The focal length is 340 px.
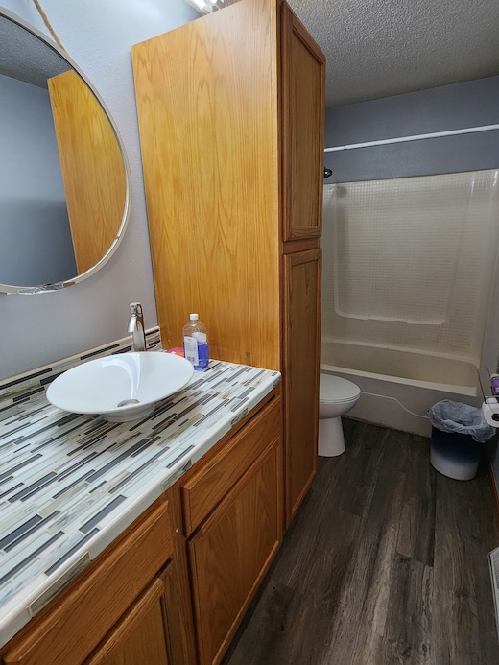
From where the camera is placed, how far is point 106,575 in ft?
2.17

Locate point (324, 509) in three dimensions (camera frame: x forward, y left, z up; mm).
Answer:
(1812, -386, -892)

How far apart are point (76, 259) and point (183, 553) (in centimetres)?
94

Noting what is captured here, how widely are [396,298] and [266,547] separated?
1.95 metres

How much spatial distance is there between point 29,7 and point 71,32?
127 mm

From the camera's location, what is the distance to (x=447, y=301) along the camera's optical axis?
7.99ft

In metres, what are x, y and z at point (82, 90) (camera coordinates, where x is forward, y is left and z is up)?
(1.10, 0.55, 0.80)

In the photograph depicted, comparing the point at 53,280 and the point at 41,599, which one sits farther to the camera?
the point at 53,280

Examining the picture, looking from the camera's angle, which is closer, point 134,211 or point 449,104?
point 134,211

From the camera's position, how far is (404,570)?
1502 millimetres

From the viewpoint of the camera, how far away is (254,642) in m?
1.29

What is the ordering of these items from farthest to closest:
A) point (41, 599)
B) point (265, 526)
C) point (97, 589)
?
point (265, 526)
point (97, 589)
point (41, 599)

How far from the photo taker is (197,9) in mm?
1436

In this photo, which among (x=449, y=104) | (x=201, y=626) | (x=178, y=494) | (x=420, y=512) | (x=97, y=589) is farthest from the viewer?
(x=449, y=104)

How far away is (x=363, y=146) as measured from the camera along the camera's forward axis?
6.48 ft

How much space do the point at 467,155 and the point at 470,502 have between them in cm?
210

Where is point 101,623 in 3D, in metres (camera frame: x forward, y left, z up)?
(0.67, 0.27, -0.53)

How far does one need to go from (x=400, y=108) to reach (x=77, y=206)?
7.59 feet

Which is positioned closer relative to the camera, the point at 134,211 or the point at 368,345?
the point at 134,211

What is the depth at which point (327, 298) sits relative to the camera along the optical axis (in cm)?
282

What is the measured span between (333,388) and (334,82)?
6.38ft

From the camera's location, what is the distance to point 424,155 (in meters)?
2.31

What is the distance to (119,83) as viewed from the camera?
1.22m
